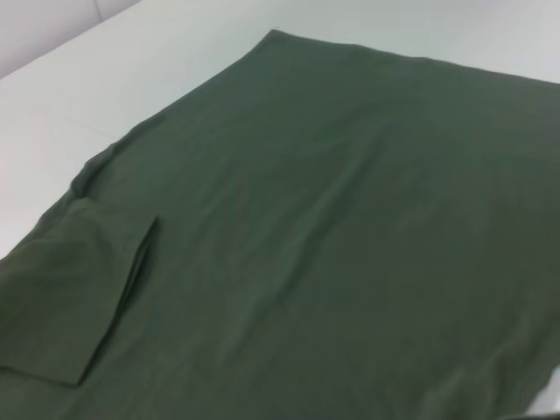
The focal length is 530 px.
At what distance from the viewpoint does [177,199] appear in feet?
1.770

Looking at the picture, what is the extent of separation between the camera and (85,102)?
729mm

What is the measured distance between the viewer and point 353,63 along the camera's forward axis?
68.9 centimetres

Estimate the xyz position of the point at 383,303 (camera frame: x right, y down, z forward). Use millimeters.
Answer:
(75, 70, 406)

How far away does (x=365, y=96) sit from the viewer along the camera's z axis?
62.6 cm

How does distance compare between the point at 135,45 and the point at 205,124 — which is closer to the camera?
the point at 205,124

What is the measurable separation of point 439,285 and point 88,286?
11.63 inches

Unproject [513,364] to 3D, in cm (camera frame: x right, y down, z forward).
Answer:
(14.6, 9.8, 34.3)

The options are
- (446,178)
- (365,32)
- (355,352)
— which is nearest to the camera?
(355,352)

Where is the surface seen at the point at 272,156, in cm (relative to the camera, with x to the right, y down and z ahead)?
(-1.4, -6.0, 56.8)

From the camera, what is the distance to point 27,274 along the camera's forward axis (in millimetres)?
481

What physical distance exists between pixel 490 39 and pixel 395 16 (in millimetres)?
151

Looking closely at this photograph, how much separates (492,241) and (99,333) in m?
0.325

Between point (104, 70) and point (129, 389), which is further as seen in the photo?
point (104, 70)

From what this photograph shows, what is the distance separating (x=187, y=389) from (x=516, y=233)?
0.940ft

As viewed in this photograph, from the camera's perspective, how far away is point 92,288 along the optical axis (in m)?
0.463

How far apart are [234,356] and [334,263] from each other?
0.370 ft

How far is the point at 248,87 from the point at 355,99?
145mm

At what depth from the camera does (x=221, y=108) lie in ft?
2.159

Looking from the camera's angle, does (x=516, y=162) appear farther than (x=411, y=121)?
No

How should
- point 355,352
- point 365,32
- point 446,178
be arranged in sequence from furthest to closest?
point 365,32, point 446,178, point 355,352

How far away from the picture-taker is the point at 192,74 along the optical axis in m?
0.741

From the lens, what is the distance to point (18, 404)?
39.2 centimetres
